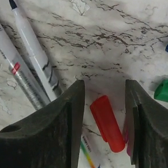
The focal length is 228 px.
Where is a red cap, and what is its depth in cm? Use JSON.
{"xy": [107, 123], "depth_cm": 15.3}
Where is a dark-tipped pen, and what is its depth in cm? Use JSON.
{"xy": [34, 52], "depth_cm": 13.9}
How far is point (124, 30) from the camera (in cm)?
14.3
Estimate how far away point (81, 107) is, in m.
0.130
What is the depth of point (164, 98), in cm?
14.7
